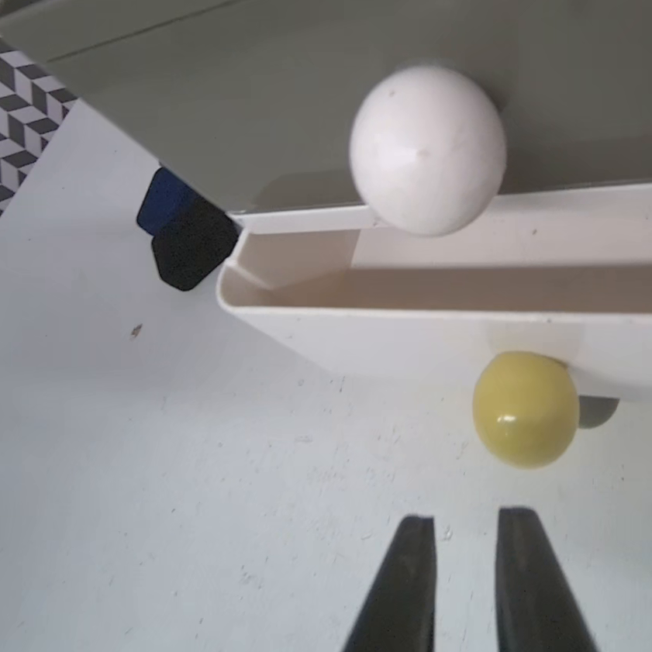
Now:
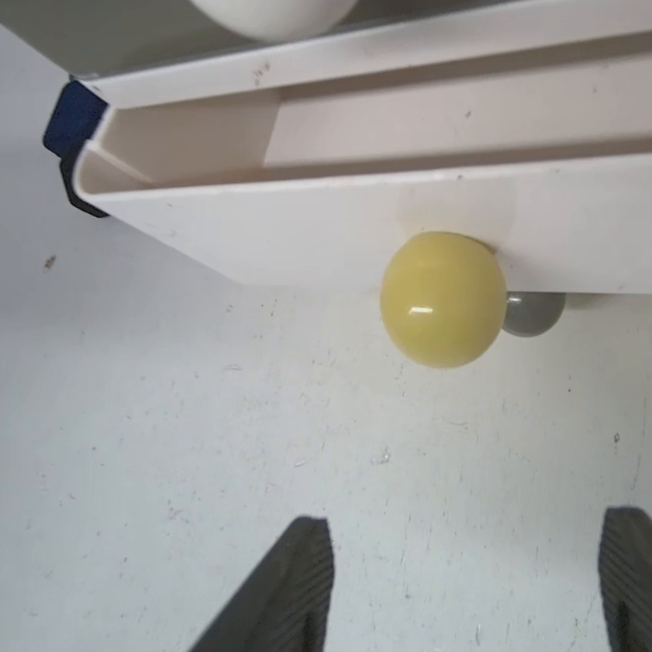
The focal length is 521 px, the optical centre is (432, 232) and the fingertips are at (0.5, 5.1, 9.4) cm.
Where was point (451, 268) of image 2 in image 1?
[534, 384]
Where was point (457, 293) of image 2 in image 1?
[538, 405]
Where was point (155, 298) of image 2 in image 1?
[231, 368]
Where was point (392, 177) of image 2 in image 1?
[493, 314]
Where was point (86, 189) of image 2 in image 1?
[226, 302]
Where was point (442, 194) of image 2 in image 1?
[531, 329]
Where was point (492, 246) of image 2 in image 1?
[564, 362]
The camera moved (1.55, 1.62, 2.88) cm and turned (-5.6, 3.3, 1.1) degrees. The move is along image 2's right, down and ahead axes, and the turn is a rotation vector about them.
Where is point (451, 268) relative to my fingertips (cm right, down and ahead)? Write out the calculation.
In image 1: (534, 384)
Lens distortion: small, but non-square pixels can throw off triangulation
Depth ≈ 11.3 cm
Right of the camera = (x − centre x) × depth ÷ focal length = (451 − 432) × 11.3 ÷ 521 = 0.4 cm
Down from the camera = (y − centre y) × depth ÷ focal length = (268 − 232) × 11.3 ÷ 521 = 0.8 cm
From the fingertips = (right, down, depth) − fingertips = (0.4, 0.8, 11.3) − (0.5, 5.1, 9.4) = (-0.1, -4.3, 1.9) cm
Between the fingers? no
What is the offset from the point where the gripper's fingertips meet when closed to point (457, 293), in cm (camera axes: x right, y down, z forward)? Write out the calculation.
In image 1: (538, 405)
Lens distortion: small, but non-square pixels can throw off triangulation
Depth ≈ 11.2 cm
Right of the camera = (x − centre x) × depth ÷ focal length = (457 − 432) × 11.2 ÷ 521 = 0.5 cm
Down from the camera = (y − centre y) × depth ÷ focal length = (293 − 232) × 11.2 ÷ 521 = 1.3 cm
From the fingertips = (right, down, depth) − fingertips = (0.5, 1.3, 11.2) − (0.5, 5.1, 9.4) = (0.0, -3.8, 1.8) cm
Between the fingers? no
